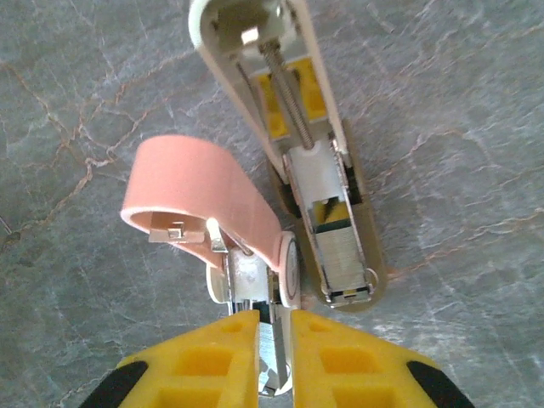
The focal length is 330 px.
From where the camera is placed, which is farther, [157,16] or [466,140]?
[157,16]

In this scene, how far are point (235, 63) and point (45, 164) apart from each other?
0.13 metres

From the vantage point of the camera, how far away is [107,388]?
0.06 m

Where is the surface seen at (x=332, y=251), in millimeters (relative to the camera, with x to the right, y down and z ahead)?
(19, 16, 108)

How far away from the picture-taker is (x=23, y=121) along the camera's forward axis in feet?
0.50

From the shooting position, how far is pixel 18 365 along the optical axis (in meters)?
0.17

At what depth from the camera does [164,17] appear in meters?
0.13

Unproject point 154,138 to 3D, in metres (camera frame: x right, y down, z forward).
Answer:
(-0.024, -0.012, 0.065)

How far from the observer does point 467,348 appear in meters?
0.12

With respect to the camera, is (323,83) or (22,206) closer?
(323,83)

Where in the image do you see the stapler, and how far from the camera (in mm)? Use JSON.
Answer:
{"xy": [327, 170], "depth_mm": 102}

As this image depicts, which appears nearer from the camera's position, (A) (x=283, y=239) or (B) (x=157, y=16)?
(A) (x=283, y=239)

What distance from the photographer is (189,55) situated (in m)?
0.13

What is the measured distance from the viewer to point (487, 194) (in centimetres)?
11.1

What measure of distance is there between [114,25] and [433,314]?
0.17 meters

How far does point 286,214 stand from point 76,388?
0.455ft

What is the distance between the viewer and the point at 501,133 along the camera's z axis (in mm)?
108

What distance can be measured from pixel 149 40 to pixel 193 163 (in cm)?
9.6
